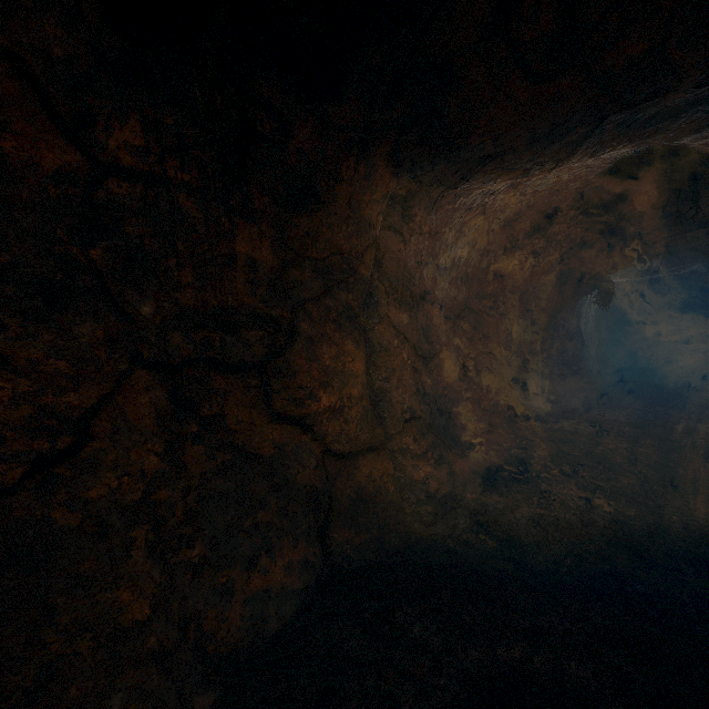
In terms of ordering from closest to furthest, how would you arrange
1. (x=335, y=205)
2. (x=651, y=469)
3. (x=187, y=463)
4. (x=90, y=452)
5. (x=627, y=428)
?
(x=90, y=452) → (x=187, y=463) → (x=335, y=205) → (x=651, y=469) → (x=627, y=428)

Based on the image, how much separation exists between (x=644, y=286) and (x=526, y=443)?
15663mm

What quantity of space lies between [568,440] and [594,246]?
451cm

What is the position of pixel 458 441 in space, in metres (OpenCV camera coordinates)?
(1.89, 1.59, 6.48)

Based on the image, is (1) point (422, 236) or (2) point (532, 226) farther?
(2) point (532, 226)

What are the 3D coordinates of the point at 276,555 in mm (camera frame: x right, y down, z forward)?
(-759, 1954, 3445)

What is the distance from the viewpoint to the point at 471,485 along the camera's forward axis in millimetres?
5488

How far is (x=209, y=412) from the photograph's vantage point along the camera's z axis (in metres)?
3.33

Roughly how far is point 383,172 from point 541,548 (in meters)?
4.78

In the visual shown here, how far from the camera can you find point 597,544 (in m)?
4.00

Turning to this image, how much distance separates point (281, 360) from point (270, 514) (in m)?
1.58

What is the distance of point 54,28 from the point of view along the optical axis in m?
1.96

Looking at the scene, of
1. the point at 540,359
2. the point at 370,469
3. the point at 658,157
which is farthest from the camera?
the point at 540,359

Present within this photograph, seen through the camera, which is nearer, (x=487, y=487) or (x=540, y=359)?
(x=487, y=487)

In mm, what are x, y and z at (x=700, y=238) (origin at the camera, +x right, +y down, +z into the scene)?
(7603, -2542, 7785)

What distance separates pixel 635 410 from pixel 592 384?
1.49 m

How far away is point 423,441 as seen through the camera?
5355 millimetres

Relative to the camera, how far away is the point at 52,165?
2.30 metres

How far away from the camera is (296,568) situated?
351 centimetres

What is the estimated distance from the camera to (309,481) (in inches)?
158

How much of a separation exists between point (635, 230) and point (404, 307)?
6.13 metres

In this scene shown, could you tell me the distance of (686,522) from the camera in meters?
4.62

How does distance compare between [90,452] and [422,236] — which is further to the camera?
[422,236]
